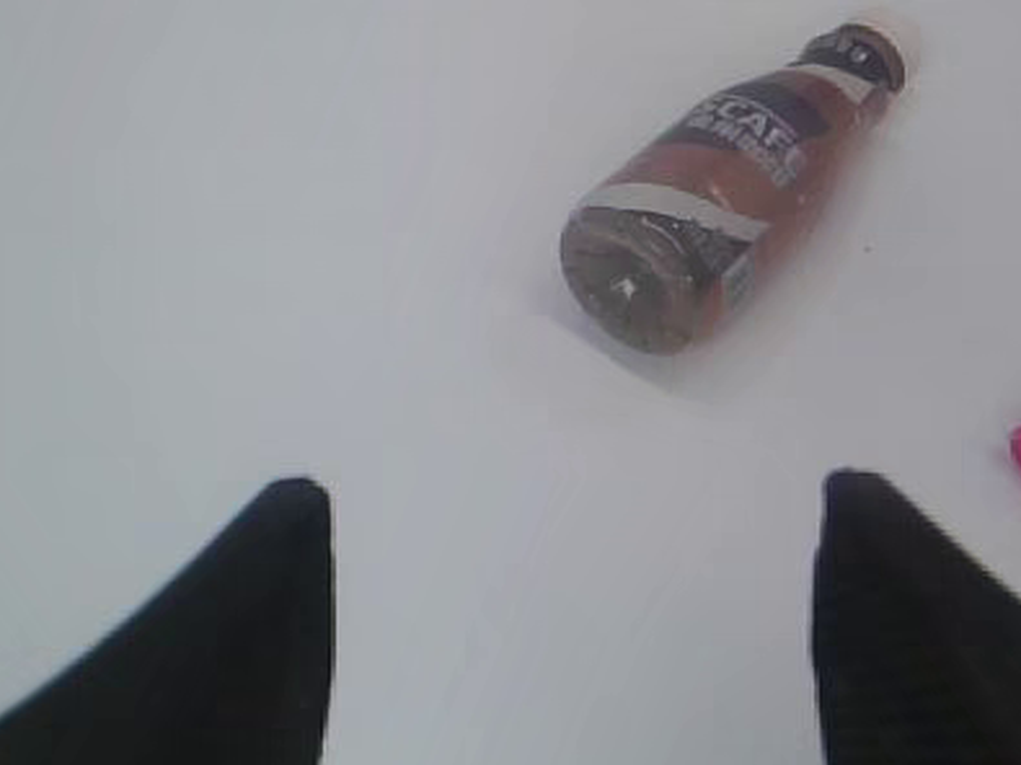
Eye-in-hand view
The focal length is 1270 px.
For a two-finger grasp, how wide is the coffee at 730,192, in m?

Looks like 0.055 m.

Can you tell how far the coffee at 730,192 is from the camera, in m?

Somewhere near 0.384 m.

